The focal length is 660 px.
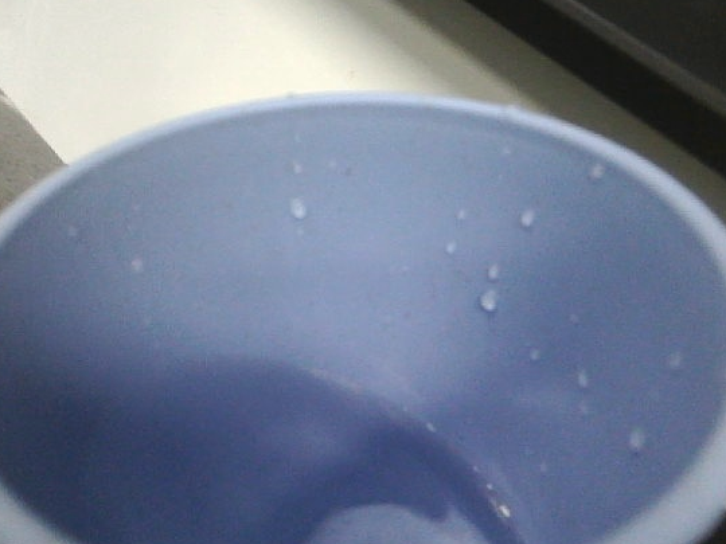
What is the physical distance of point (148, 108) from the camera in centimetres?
54.4

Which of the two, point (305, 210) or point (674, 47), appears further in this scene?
point (674, 47)

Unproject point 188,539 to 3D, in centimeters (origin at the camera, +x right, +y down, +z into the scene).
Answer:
(-2.1, 3.3, 8.0)

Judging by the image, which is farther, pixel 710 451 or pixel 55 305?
pixel 55 305

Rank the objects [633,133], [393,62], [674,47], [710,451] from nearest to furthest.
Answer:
1. [710,451]
2. [674,47]
3. [633,133]
4. [393,62]

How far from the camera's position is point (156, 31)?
0.532 m

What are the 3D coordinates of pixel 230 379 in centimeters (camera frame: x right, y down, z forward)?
(-2.4, 1.9, 11.7)

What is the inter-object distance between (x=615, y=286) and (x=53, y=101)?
63.3 cm

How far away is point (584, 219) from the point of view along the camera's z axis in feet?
0.335

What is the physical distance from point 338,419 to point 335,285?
1.06 inches

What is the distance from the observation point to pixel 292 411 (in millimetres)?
127

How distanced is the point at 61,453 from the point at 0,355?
0.051 ft

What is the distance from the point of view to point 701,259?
8.3 centimetres

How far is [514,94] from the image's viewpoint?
0.388 m

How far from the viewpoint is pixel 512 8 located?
313 mm

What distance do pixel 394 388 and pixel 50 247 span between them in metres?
0.073

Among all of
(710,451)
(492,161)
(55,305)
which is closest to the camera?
(710,451)

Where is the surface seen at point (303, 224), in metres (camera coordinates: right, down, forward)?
(-0.012, -0.009, 0.128)

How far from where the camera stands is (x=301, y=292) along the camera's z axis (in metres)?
0.129

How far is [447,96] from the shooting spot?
40.7 cm

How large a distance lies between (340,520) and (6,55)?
2.220 ft

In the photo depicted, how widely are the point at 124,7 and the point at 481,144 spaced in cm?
52.2

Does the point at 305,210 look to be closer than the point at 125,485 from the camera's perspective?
No
